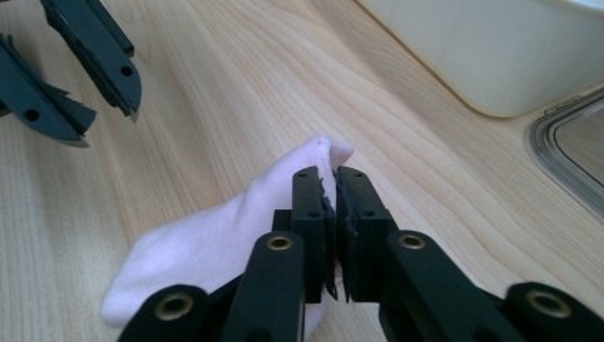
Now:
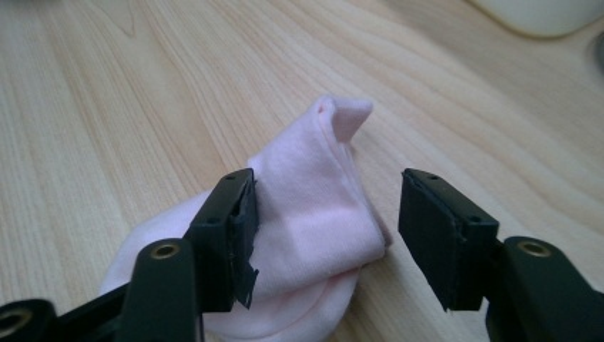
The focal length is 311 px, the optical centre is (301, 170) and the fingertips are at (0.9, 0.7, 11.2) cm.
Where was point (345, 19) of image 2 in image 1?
[337, 76]
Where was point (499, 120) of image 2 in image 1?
[454, 178]
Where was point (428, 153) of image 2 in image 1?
[395, 198]
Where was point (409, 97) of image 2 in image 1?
[384, 150]
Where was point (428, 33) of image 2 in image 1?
[404, 99]
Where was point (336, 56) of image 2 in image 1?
[327, 107]
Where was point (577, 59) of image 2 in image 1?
[518, 138]
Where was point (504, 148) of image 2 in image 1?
[457, 202]
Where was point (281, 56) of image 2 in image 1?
[279, 100]
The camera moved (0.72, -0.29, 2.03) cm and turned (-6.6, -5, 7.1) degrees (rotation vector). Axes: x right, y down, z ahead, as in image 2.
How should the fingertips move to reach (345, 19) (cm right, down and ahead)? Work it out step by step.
Same point in image 1: (337, 76)
Lens distortion: small, but the shift is too small to rely on once the turn is undone
Depth ~ 18.0 cm
Right of the camera = (x - centre x) * depth / focal length = (345 - 301) * 18.0 / 311 = 2.5 cm
Down from the camera = (y - centre y) * depth / focal length = (19 - 170) * 18.0 / 311 = -8.7 cm
From the fingertips = (right, down, depth) - fingertips = (2.5, -8.7, 18.0) - (0.9, 0.7, 11.2) = (1.6, -9.4, 6.8) cm
Is that point where the fingertips would close? no
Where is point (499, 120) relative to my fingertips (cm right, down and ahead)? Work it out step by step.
Same point in image 1: (454, 178)
Lens distortion: small
With the camera's turn undone = (454, 178) rotated by (6.6, 5, -7.1) degrees = (488, 120)
Parallax in x = 488 - 499 = -11 px
Pixels from centre = 488 - 301 = 187 px
Depth = (focal length * move right - pixels from centre * move ahead) / parallax = (311 * 0.72 - 187 * 2.03) / (-11) = (223.92 - 379.61) / (-11) = -155.69 / (-11) = 14.2 cm
Right of the camera = (x - centre x) * depth / focal length = (499 - 301) * 14.2 / 311 = 9.0 cm
Down from the camera = (y - centre y) * depth / focal length = (120 - 170) * 14.2 / 311 = -2.3 cm
From the fingertips = (right, down, depth) - fingertips = (9.0, -2.3, 14.2) - (0.9, 0.7, 11.2) = (8.1, -3.0, 3.0) cm
Is that point where the fingertips would close? no
